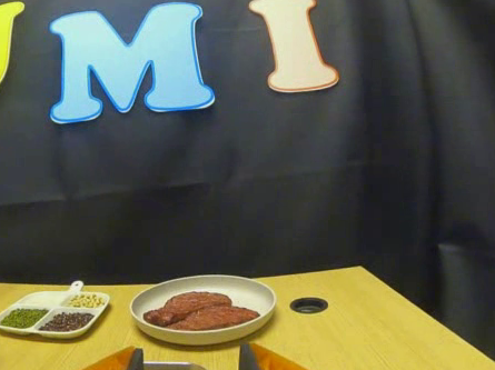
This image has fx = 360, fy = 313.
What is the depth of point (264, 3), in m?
0.712
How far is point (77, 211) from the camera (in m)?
0.739
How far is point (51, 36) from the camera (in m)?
0.702
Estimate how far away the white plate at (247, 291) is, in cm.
50.5
